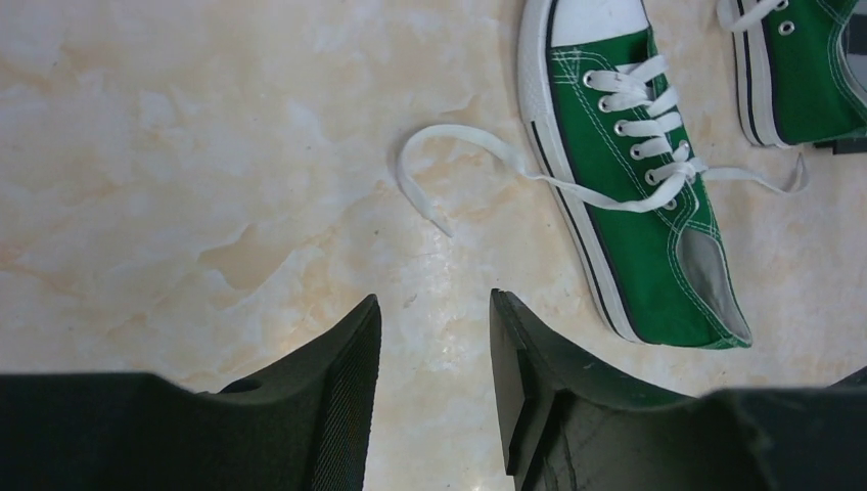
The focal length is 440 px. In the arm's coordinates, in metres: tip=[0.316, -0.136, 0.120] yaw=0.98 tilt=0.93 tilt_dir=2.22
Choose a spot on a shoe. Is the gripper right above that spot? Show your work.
Shoe: at (802, 94)
Where the gripper would land: (364, 277)
Gap right in the picture ≈ 0.319 m
Gap up in the picture ≈ 0.132 m
Picture right, in the arm's axes = (cos(yaw), sin(yaw)) = (cos(0.98), sin(0.98)) = (0.557, 0.830)
Picture up, in the arm's axes = (-sin(yaw), cos(yaw)) = (-0.830, 0.557)
Move = gap right · picture right + gap up · picture up = 0.319 · (0.557, 0.830) + 0.132 · (-0.830, 0.557) = (0.068, 0.338) m
Goal = tip + move = (0.316, -0.136) + (0.068, 0.338) = (0.384, 0.202) m
Length of the move = √(0.068² + 0.338²) = 0.345 m
Lined up (within 0.02 m)? 0.345 ≥ 0.02, so no
